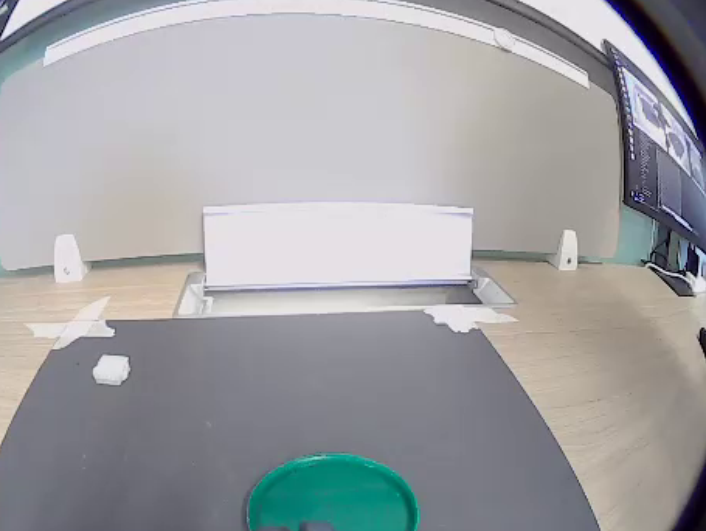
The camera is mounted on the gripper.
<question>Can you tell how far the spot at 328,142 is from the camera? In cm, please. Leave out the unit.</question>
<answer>46.3</answer>
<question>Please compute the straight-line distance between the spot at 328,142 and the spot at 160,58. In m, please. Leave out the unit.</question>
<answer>0.224</answer>
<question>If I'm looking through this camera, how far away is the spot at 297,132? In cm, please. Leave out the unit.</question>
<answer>45.3</answer>
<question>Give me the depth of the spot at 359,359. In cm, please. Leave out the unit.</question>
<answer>33.4</answer>
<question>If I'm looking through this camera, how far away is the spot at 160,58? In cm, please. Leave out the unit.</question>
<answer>38.5</answer>
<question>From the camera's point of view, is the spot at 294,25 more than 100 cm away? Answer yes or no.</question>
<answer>No.</answer>
